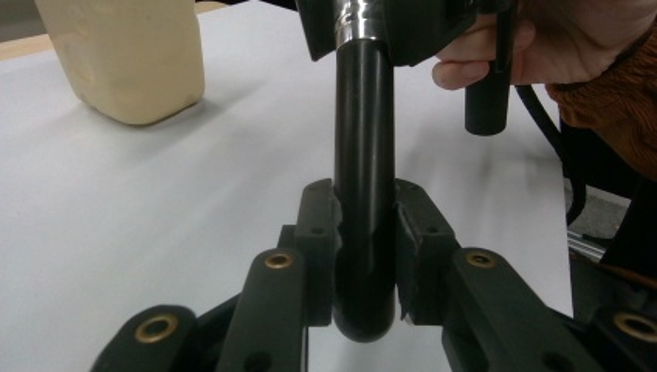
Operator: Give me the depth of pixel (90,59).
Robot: ~8.8 inches
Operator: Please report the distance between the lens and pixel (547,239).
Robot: ~9.1 inches
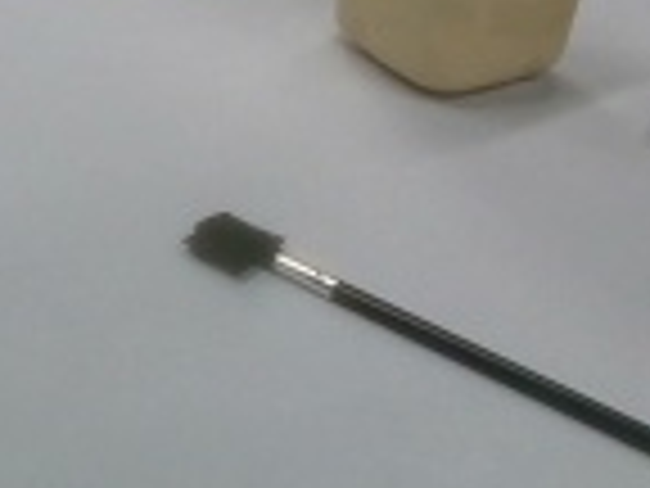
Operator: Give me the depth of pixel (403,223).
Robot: ~12.9 inches
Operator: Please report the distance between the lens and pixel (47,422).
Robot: ~9.3 inches
